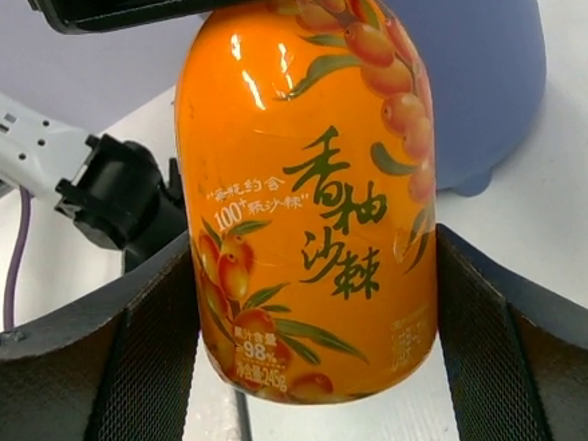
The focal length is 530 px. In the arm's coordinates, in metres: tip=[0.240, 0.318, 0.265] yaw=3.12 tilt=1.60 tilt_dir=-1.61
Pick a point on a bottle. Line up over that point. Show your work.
Bottle: at (304, 113)
Going straight down, the gripper lands at: (320, 224)
Offset right in the picture ~ 0.022 m (as if seen from straight overhead; perspective puts the point's pixel left of the landing spot)
Offset up in the picture ~ -0.010 m (as if seen from straight overhead; perspective puts the point's pixel above the landing spot)
Picture right, in the arm's axes = (cos(yaw), sin(yaw)) = (cos(3.12), sin(3.12)) = (-1.000, 0.022)
Picture up, in the arm's axes = (-sin(yaw), cos(yaw)) = (-0.022, -1.000)
Move = offset right * picture right + offset up * picture up = 0.022 * (-1.000, 0.022) + (-0.010) * (-0.022, -1.000) = (-0.022, 0.010) m
Goal = tip + move = (0.240, 0.318) + (-0.022, 0.010) = (0.218, 0.328) m
Length of the move = sqrt((-0.022)**2 + 0.010**2) = 0.024 m
Already lined up (within 0.02 m)? 0.024 >= 0.02, so no
